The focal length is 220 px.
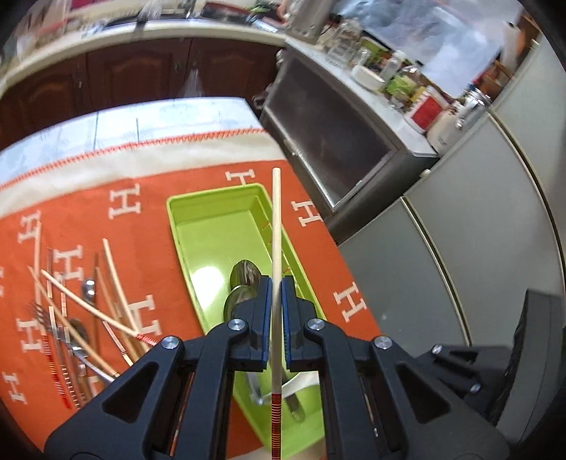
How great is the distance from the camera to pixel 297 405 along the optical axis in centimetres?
18.3

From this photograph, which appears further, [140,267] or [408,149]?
[408,149]

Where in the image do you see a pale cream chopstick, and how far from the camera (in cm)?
(276, 219), 13.9 cm

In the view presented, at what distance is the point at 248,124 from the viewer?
15.86 inches

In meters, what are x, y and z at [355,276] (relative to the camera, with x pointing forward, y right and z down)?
(0.689, 0.262, 0.181)

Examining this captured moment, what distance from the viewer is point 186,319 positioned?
0.658 ft

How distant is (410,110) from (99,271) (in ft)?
2.684

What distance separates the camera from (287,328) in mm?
79

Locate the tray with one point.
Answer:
[184, 227]

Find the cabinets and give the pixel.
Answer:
(105, 73)

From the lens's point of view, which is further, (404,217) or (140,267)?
(404,217)

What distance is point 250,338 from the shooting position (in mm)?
74

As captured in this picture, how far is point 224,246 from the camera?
257 mm

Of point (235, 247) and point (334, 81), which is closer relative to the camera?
point (235, 247)

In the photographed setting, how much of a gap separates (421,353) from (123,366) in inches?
28.64

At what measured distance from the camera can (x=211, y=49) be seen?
55.6 centimetres

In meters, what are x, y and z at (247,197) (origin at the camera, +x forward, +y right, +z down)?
(0.274, -0.038, -0.031)

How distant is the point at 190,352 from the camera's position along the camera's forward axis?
65mm

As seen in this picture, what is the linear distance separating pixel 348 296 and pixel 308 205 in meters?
0.155

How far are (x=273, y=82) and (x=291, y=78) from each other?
0.111 metres

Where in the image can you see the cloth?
(88,183)

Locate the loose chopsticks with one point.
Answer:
(81, 302)
